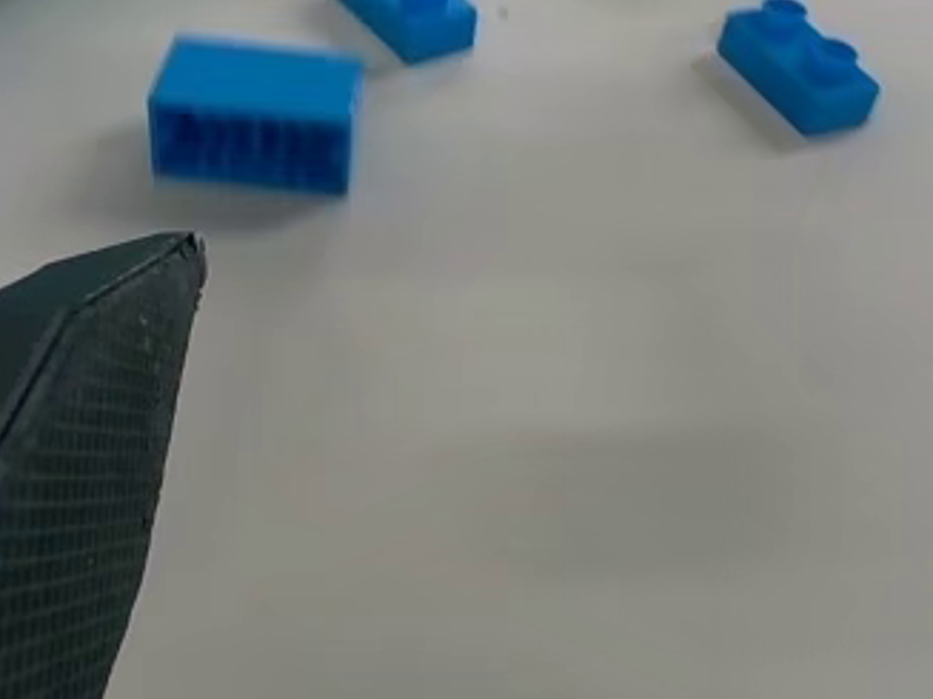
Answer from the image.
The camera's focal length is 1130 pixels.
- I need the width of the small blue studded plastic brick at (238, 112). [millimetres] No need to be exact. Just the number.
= 23
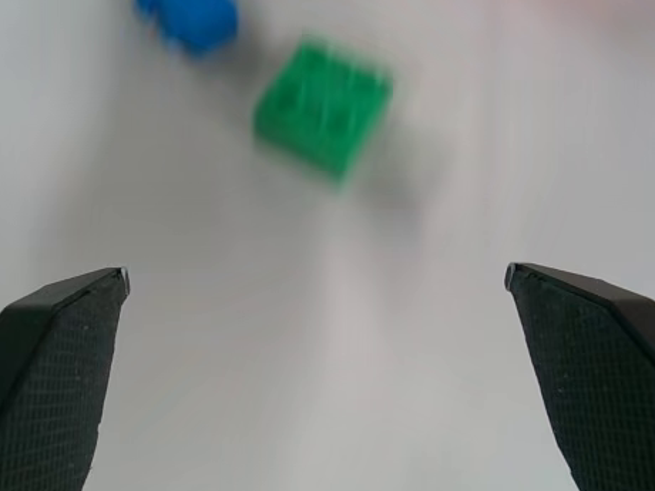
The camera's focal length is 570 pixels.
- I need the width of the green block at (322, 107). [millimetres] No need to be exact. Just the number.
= 34
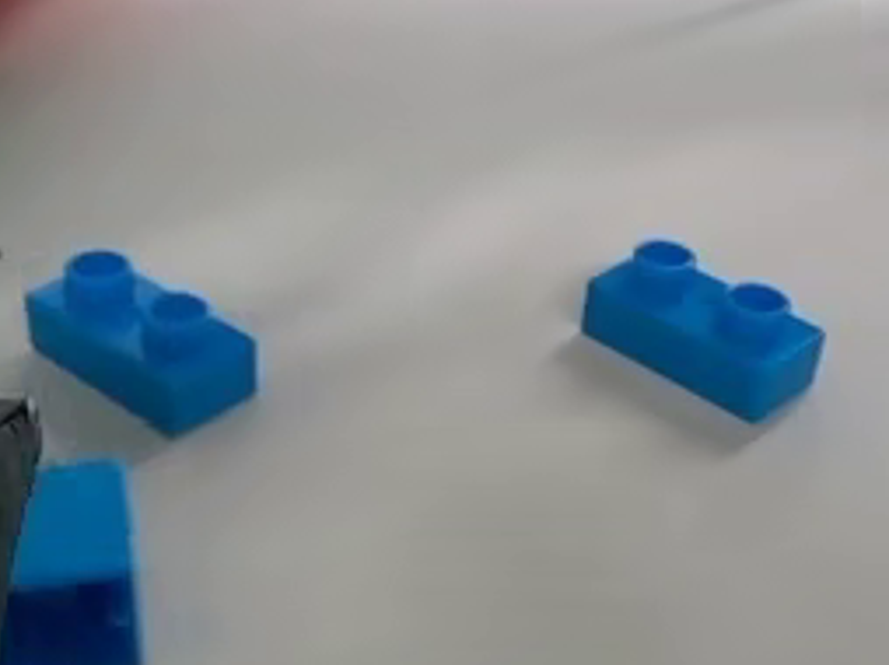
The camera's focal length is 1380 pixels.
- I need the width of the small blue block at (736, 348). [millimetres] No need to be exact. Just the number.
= 17
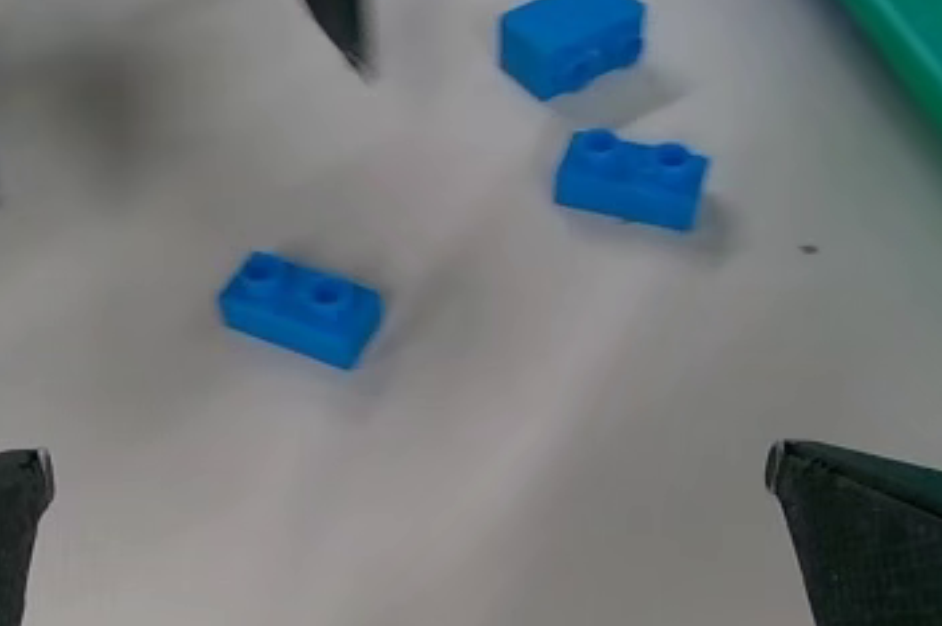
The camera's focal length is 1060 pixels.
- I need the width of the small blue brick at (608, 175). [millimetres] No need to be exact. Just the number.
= 16
